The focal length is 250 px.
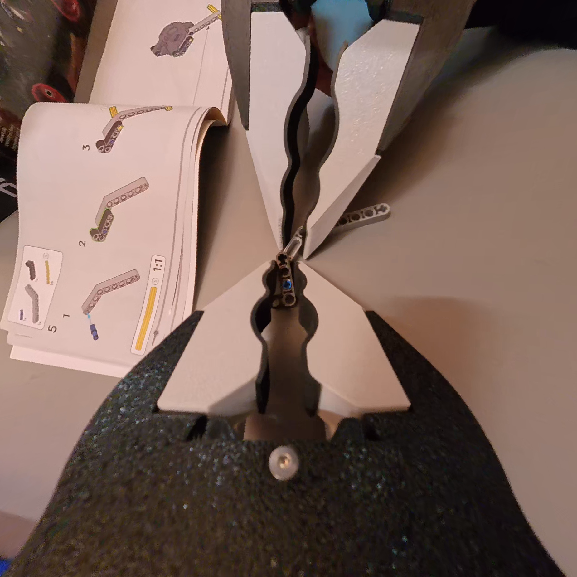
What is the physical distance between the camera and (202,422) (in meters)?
0.061

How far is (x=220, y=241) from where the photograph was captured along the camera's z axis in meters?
0.167

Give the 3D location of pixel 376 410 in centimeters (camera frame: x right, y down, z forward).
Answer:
(2.2, 3.1, 6.4)

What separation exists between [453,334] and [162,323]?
16.8 cm

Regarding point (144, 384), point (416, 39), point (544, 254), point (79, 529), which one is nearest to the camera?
point (79, 529)

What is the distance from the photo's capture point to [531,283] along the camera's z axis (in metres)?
0.134

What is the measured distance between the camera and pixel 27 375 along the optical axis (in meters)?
0.163

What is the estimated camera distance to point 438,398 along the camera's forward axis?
0.066m

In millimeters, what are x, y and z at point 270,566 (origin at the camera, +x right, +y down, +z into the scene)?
(-3, 42, 38)

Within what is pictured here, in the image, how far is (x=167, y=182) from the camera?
15.4cm

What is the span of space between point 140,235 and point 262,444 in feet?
0.508

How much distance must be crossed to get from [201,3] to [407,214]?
264 mm

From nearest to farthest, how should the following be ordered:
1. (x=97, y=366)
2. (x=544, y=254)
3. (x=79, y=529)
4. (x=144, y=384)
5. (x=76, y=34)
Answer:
(x=79, y=529)
(x=144, y=384)
(x=544, y=254)
(x=97, y=366)
(x=76, y=34)

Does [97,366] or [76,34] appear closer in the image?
[97,366]

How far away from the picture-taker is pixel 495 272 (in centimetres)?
13.8

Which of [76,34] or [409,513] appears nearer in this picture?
[409,513]

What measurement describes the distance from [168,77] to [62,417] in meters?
0.262

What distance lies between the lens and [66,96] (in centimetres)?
21.3

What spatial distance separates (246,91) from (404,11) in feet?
0.213

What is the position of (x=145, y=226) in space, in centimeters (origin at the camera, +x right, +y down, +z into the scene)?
(-9.1, -3.9, 15.9)

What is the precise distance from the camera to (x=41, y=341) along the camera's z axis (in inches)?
6.55

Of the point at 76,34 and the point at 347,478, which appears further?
the point at 76,34

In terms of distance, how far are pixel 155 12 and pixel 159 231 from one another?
22.8 centimetres
